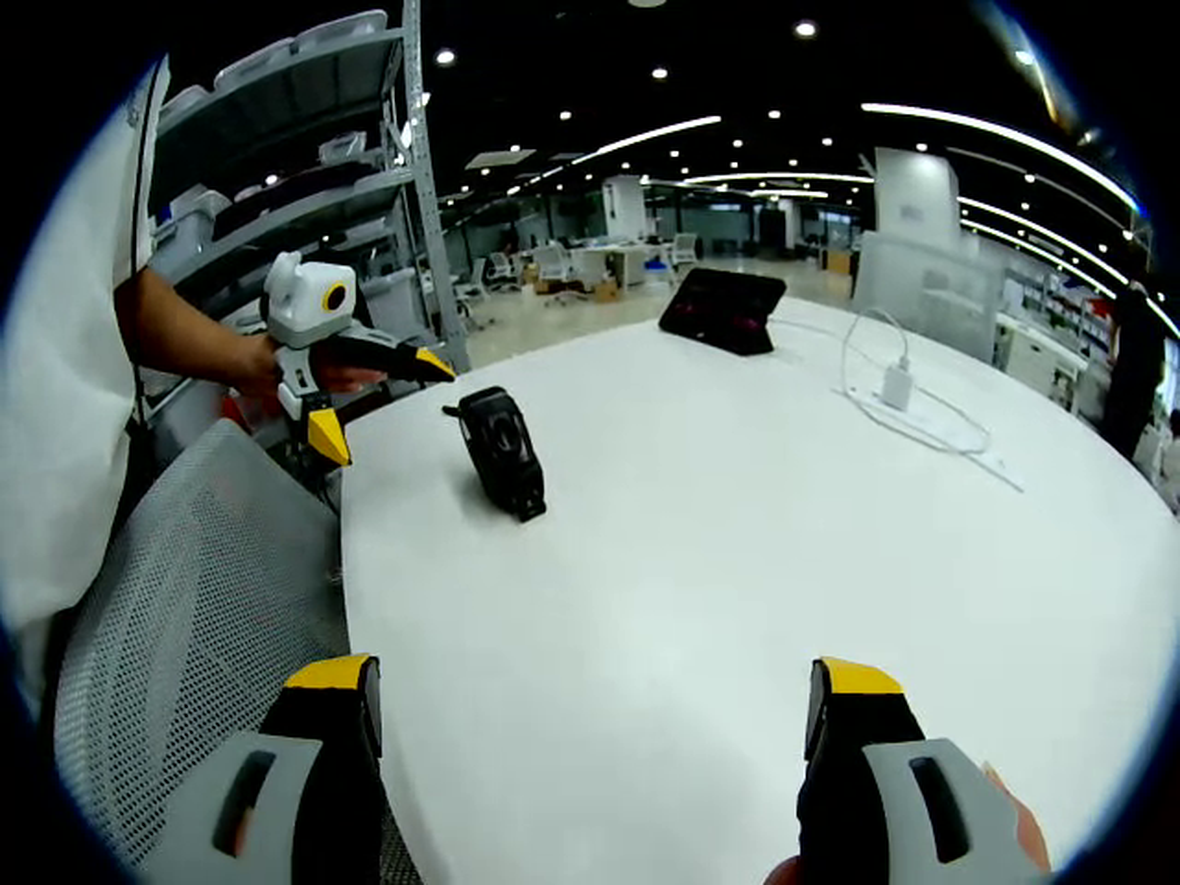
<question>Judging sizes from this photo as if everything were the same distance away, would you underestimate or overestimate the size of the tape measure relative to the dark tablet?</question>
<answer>Overestimate</answer>
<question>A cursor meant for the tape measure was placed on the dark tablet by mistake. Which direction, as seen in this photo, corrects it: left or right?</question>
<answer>Left</answer>
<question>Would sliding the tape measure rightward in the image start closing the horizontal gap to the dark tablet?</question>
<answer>Yes</answer>
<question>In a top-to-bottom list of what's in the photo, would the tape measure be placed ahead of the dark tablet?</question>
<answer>No</answer>
